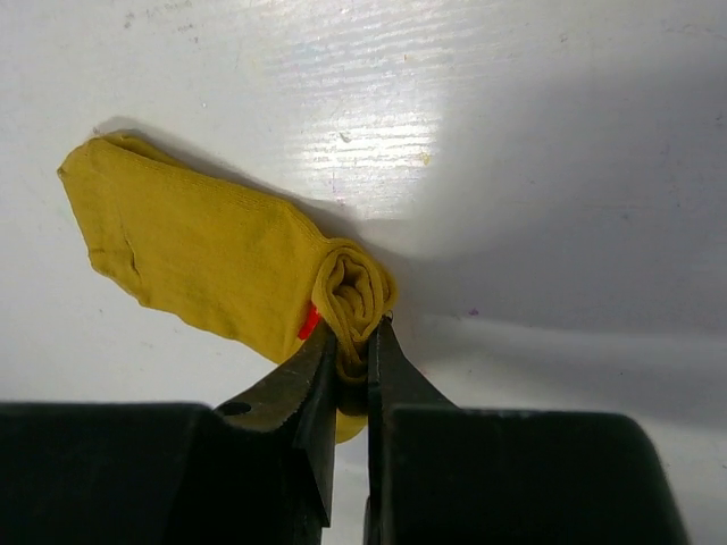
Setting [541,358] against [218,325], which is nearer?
[541,358]

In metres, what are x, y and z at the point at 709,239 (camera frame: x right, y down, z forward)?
(0.077, -0.007, 0.101)

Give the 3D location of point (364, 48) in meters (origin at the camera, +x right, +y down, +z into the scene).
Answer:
(-0.002, -0.053, 0.105)

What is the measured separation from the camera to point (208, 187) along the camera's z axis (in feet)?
0.480

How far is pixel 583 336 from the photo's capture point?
0.132 meters

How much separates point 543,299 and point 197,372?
0.634ft

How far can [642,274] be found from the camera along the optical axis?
11.3 cm

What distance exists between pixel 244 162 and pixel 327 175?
2.9cm

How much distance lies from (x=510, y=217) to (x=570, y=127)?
2.7 cm

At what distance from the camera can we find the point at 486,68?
0.098 meters

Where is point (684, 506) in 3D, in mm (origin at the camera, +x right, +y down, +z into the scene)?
(113, 86, 161)

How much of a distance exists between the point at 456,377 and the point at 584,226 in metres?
0.077

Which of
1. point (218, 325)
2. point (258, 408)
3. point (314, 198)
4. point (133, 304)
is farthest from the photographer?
point (133, 304)

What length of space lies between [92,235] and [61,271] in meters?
0.073

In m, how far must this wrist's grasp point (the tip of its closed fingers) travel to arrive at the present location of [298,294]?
0.023

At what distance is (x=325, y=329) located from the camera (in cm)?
12.5

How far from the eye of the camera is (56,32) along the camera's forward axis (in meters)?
0.137

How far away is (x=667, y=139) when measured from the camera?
93 mm

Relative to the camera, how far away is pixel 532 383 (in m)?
0.152

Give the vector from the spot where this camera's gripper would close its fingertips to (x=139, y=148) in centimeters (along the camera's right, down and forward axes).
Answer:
(-7.4, -6.0, 0.0)

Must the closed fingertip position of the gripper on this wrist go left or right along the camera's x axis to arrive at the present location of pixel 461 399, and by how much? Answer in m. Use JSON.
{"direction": "right", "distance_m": 0.040}

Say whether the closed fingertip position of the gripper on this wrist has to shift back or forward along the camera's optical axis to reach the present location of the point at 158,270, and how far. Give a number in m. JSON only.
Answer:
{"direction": "forward", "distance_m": 0.033}

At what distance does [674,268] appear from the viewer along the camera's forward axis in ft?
0.357

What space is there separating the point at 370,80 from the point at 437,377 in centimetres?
10.9

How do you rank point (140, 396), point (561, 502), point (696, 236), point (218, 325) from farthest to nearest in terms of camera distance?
point (140, 396) → point (218, 325) → point (696, 236) → point (561, 502)

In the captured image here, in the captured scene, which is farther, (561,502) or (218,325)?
(218,325)

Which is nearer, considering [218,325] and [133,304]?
[218,325]
